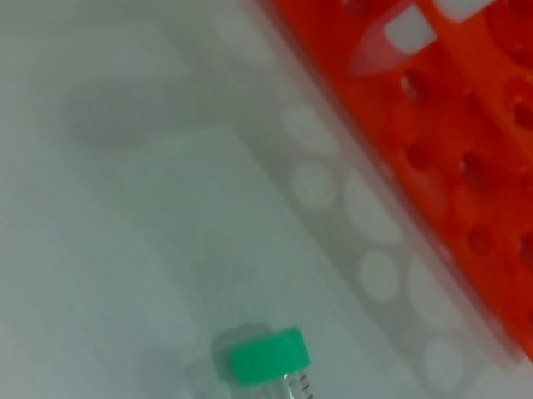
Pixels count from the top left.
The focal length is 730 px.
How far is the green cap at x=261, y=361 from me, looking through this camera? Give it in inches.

7.8 inches

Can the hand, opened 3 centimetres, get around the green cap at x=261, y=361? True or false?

true

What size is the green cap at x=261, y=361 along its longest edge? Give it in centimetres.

2.2 centimetres

